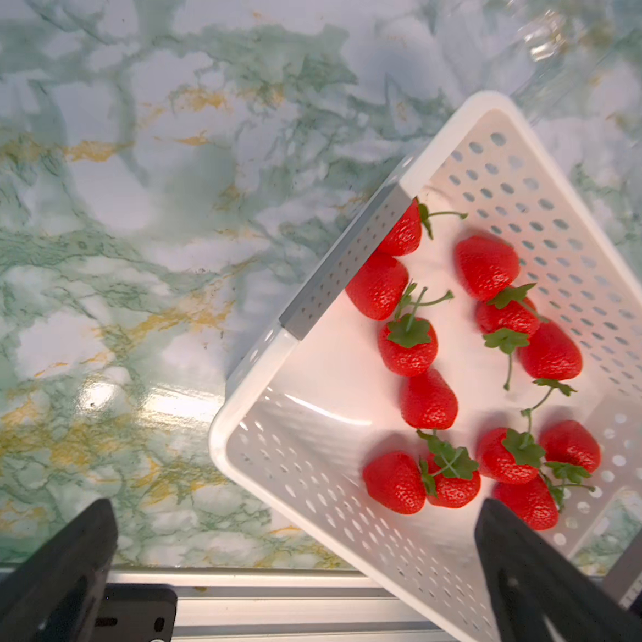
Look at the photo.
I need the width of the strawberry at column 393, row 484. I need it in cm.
Approx. 4.0 centimetres

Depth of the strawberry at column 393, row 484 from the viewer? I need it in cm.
Approx. 26.3 centimetres

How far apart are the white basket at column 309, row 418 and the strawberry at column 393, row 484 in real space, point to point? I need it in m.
Approx. 0.074 metres

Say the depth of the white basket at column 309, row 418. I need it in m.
Approx. 0.265 metres

